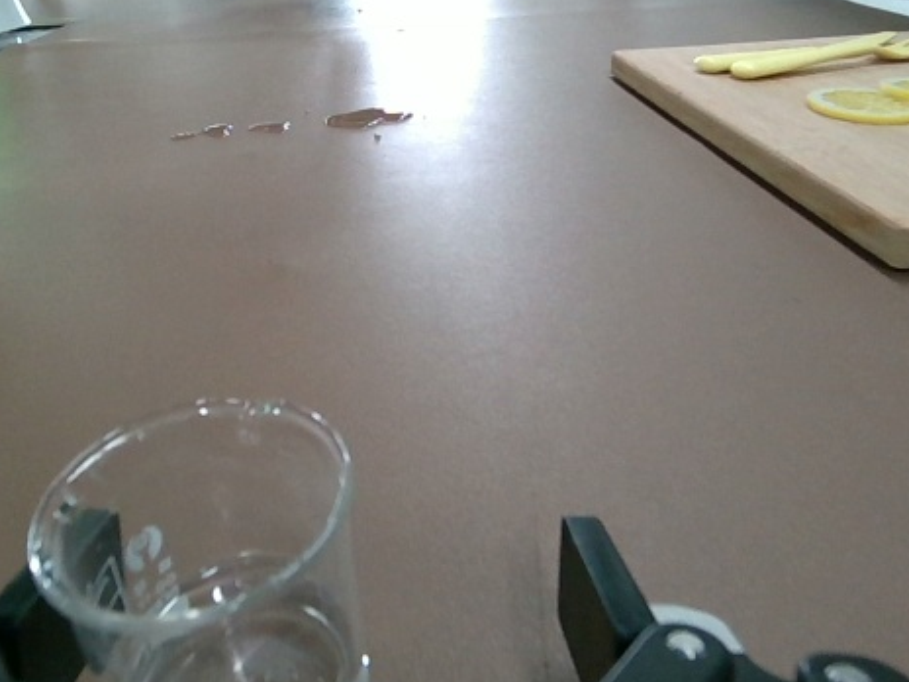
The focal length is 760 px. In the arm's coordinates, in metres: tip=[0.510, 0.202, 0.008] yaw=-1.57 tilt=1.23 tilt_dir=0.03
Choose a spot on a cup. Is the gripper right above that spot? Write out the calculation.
Cup: pixel (191, 539)
Going straight down, the gripper lands at: (349, 563)
Gap right in the image ≈ -0.037 m
Gap up in the image ≈ 0.007 m
Image right, in the arm's axes = (cos(yaw), sin(yaw)) = (cos(-1.57), sin(-1.57)) = (0.001, -1.000)
Image up, in the arm's axes = (-sin(yaw), cos(yaw)) = (1.000, 0.001)
Move = gap right · image right + gap up · image up = -0.037 · (0.001, -1.000) + 0.007 · (1.000, 0.001) = (0.007, 0.037) m
Target = tip + move = (0.510, 0.202) + (0.007, 0.037) = (0.517, 0.239) m
Distance to move = √(0.007² + 0.037²) = 0.038 m
Lined up (within 0.02 m)? 0.038 ≥ 0.02, so no
